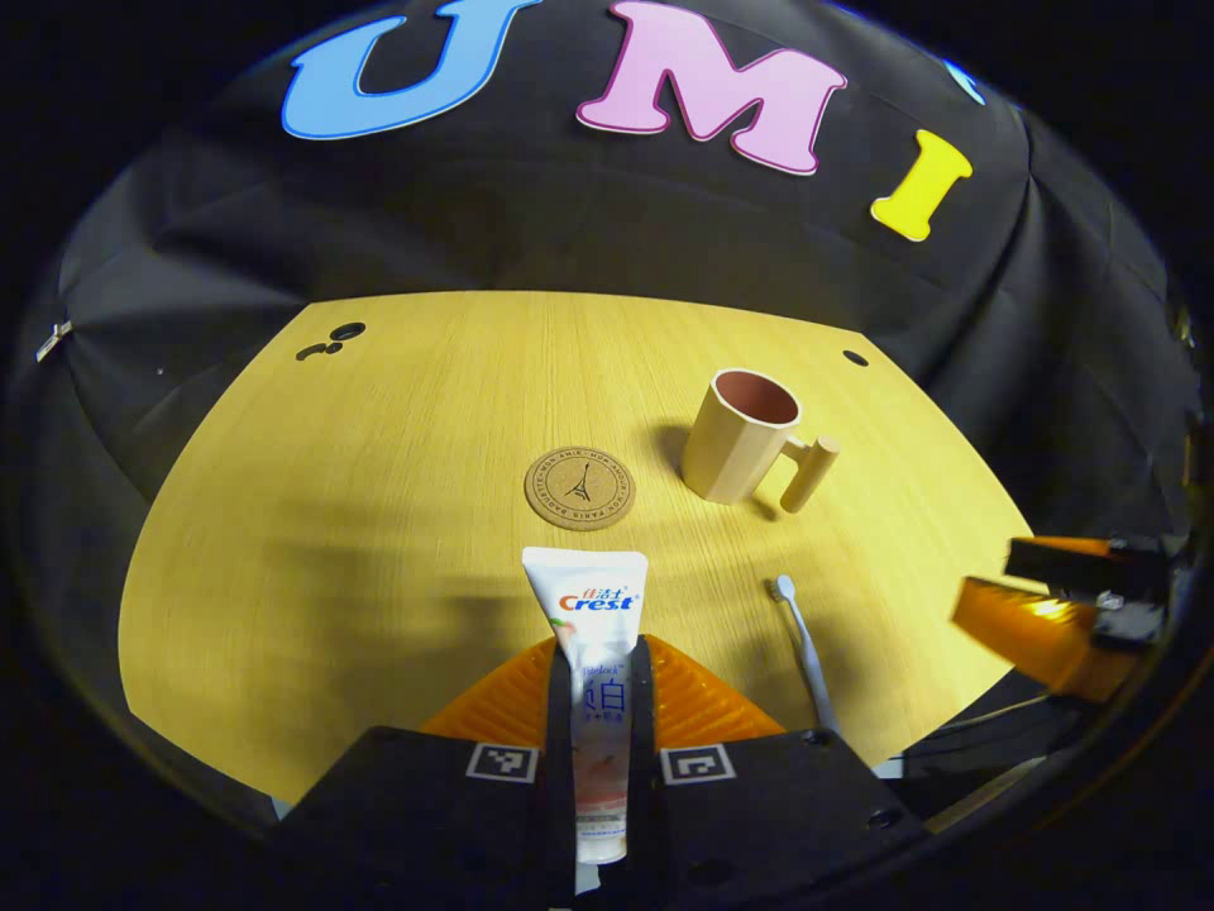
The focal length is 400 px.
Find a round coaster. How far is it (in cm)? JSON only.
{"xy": [576, 485], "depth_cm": 33.9}
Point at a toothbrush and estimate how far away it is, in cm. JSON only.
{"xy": [784, 592], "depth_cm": 27.9}
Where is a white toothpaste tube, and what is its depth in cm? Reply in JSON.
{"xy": [587, 583], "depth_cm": 11.6}
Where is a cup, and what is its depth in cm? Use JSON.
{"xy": [716, 472], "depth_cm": 32.5}
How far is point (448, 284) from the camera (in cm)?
55.2
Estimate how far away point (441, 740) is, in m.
0.06
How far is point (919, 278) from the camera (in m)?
0.53
